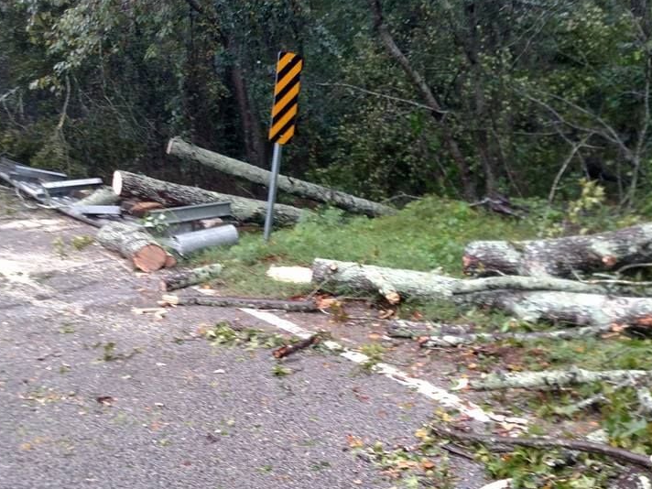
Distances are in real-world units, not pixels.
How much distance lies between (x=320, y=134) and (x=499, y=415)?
39.0 feet

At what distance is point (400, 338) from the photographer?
253 inches

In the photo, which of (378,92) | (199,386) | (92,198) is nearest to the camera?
(199,386)

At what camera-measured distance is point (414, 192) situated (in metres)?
15.2

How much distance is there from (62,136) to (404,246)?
8.36 metres

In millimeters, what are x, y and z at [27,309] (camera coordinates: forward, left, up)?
(7143, 2679, -589)

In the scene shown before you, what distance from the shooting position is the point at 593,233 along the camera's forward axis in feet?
27.2

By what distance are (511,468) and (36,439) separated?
273cm

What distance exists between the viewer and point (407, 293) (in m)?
7.09

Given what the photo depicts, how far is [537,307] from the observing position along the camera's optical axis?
20.9 ft

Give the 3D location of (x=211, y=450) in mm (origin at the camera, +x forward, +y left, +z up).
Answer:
(4530, 655, -1187)

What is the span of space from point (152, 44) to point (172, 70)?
1274 mm

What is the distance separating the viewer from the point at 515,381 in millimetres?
5277

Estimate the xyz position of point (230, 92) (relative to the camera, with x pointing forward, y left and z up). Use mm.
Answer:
(15954, 1937, 3092)

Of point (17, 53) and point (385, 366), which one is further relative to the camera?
point (17, 53)

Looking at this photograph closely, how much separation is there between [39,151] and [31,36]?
220cm

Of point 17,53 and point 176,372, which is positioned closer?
point 176,372

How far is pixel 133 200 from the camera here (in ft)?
38.7

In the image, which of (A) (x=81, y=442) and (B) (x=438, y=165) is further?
(B) (x=438, y=165)

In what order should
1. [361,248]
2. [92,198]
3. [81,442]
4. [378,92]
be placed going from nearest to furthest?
[81,442] < [361,248] < [92,198] < [378,92]

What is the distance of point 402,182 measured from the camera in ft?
49.8

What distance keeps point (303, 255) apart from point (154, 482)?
15.9 feet

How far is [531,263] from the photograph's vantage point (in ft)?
23.1
